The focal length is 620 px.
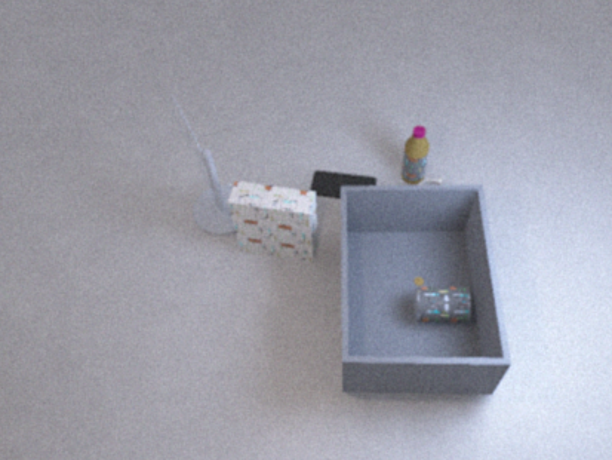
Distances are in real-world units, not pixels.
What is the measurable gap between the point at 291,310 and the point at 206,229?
0.981 feet

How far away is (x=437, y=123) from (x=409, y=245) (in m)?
0.391

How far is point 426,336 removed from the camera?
132.8cm

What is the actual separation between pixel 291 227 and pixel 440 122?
0.581 m

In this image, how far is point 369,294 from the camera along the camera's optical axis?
138.8 centimetres

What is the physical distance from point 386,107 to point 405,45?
255 mm

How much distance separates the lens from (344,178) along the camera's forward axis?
1561 millimetres

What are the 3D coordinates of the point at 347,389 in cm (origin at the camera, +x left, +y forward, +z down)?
(-8.5, 125.7, 32.3)

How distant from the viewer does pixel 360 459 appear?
120.0 centimetres

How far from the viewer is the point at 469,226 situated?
1417mm

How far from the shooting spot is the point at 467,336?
132.3 centimetres

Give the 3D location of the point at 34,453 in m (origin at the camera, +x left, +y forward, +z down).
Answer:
(0.550, 1.234, 0.453)

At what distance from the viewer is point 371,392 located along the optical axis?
126.8 cm

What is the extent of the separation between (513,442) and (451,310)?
0.903 ft

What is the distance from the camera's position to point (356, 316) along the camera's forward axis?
1360 mm

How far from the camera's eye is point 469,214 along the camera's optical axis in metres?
1.405

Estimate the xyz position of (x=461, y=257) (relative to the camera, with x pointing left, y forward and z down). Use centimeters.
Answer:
(-35.6, 142.8, 6.3)

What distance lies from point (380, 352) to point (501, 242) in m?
0.397
